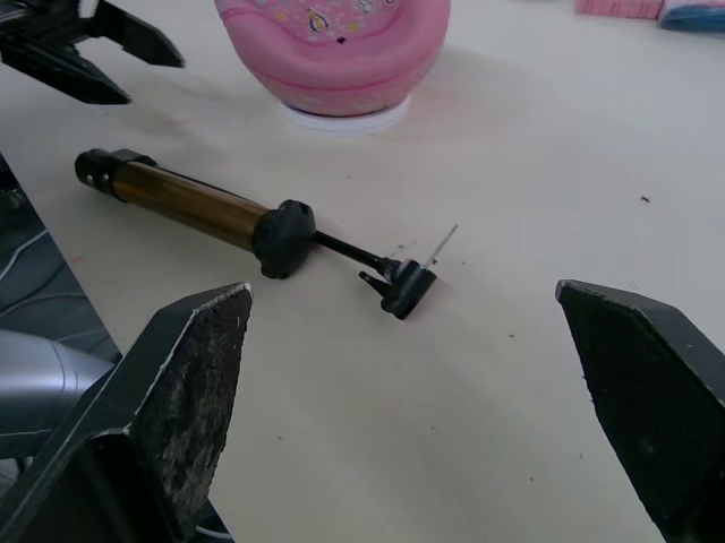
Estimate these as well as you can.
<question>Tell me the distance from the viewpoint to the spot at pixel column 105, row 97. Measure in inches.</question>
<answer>About 11.7 inches from the camera.</answer>
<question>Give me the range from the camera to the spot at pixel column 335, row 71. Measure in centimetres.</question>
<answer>Close to 30.2 centimetres.</answer>
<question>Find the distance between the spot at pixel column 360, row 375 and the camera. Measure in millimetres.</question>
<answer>I'd estimate 210 millimetres.</answer>
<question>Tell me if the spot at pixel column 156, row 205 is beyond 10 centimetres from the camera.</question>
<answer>yes</answer>
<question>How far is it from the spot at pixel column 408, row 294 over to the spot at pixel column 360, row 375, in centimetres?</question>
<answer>The distance is about 4.6 centimetres.</answer>
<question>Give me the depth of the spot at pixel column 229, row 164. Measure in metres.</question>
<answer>Depth: 0.334 metres.</answer>
